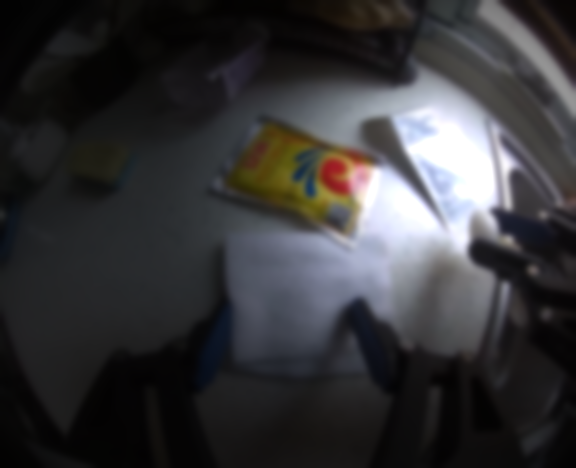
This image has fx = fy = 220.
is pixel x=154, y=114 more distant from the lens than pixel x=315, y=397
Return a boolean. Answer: true
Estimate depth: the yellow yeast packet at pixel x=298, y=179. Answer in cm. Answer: Roughly 12.6cm.
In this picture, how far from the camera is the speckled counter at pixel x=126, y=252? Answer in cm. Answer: Somewhere near 12.0cm.
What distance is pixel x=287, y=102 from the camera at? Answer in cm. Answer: Close to 15.2cm.
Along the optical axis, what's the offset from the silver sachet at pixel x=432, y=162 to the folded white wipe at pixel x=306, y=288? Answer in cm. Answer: Looks like -2.5cm.
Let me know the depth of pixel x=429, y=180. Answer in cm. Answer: 13.3cm.
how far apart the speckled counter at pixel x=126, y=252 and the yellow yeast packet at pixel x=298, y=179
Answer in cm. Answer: Just about 12.5cm.
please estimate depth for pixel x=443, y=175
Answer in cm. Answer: Looks like 13.6cm.
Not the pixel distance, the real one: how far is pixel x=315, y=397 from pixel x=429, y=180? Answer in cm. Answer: Close to 16.0cm.
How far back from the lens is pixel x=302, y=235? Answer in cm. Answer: I'd say 11.9cm.
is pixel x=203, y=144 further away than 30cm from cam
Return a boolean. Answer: false
